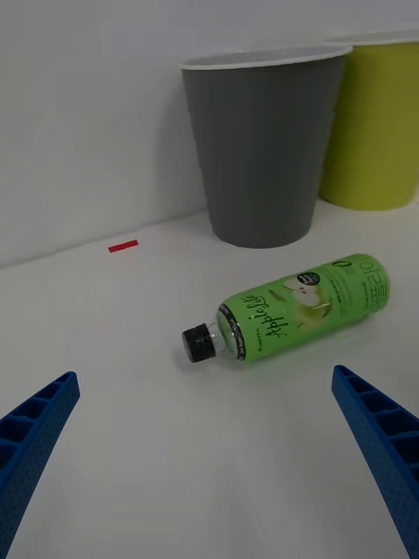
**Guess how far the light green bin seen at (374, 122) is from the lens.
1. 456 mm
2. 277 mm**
1

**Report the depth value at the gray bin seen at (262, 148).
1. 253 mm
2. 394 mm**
2

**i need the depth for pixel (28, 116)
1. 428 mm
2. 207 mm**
1

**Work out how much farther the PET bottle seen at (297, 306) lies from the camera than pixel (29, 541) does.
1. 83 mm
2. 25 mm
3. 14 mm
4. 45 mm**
1

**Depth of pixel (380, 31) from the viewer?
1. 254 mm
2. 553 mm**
2

